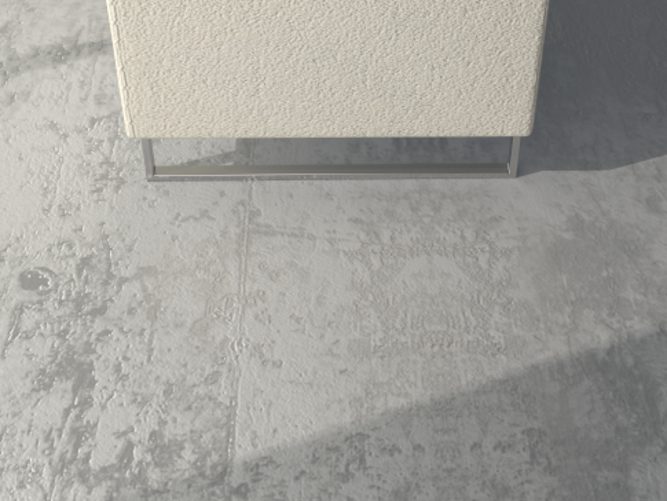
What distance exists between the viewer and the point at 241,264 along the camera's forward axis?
2389 mm

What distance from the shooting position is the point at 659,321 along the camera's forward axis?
2.27 metres

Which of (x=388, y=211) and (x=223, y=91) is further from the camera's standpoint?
(x=388, y=211)

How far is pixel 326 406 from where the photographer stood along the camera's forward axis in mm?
2139

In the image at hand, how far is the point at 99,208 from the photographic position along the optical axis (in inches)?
98.8

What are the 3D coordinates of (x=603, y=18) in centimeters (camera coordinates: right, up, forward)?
(68, 58, 300)

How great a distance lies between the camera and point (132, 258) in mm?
2408

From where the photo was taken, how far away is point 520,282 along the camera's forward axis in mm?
2344

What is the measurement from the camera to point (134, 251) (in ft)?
7.94

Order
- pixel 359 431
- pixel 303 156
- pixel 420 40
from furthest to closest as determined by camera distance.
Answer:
1. pixel 303 156
2. pixel 420 40
3. pixel 359 431

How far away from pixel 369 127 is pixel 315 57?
20 cm

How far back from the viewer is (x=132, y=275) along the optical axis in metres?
2.37

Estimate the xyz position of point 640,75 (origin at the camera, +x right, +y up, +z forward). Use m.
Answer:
(0.73, 0.42, 2.83)

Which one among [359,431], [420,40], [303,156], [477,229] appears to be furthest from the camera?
[303,156]

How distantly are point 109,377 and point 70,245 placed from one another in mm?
353

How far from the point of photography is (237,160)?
261cm

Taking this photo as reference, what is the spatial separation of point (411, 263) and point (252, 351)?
368mm

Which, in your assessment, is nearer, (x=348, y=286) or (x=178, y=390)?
(x=178, y=390)

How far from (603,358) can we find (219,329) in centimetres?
70

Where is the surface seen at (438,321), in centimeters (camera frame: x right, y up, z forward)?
(20, -13, 228)

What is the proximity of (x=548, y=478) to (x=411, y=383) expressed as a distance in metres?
0.30

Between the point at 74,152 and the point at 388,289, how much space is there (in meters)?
0.77

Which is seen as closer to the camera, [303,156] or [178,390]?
[178,390]
